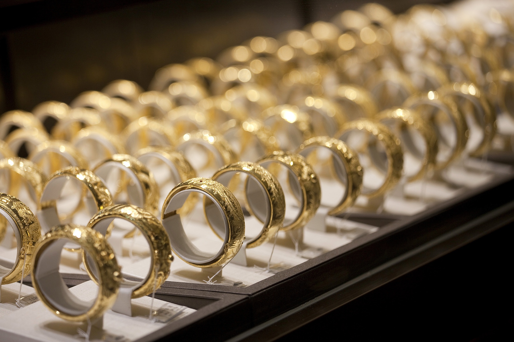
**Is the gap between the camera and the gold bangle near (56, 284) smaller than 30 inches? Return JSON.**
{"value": true}

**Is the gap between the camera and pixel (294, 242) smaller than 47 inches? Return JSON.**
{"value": true}

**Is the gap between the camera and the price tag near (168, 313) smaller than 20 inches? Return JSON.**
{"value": false}

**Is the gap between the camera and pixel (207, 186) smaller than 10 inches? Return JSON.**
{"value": false}

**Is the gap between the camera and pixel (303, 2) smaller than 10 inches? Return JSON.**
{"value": false}

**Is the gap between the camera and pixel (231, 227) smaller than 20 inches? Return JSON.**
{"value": false}

